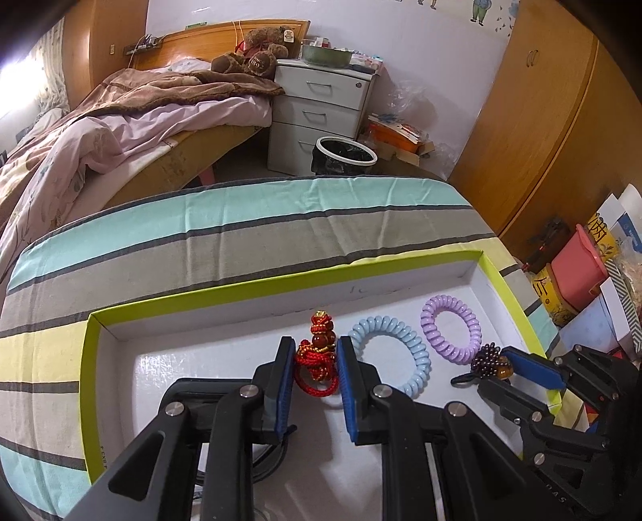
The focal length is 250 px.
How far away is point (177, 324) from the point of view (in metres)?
0.119

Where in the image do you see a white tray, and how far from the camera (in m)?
(225, 299), 0.120 m

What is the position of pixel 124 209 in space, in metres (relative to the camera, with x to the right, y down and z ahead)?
(-0.179, -0.066, 0.168)

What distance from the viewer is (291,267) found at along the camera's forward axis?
6.68 inches

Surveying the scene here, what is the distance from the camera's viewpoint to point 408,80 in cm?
93.5

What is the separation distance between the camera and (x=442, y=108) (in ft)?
3.301

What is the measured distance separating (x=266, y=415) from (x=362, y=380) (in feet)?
0.124

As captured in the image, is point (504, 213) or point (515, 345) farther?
point (504, 213)

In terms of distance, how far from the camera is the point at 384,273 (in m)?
0.151

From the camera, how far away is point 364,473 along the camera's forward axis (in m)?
0.097

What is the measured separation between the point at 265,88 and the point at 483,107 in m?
1.161

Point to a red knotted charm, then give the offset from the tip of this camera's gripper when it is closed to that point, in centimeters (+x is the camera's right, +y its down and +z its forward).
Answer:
[319, 353], offset (0.1, 0.3, -0.7)

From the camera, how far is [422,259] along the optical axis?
0.155 meters

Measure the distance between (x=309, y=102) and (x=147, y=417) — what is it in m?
1.103

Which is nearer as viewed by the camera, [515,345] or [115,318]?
[115,318]

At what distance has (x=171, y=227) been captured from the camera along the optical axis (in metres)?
0.169

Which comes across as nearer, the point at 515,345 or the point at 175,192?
the point at 515,345

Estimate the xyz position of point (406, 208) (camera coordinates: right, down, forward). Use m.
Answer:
(0.092, -0.076, 0.239)

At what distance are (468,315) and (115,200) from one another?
0.672 metres
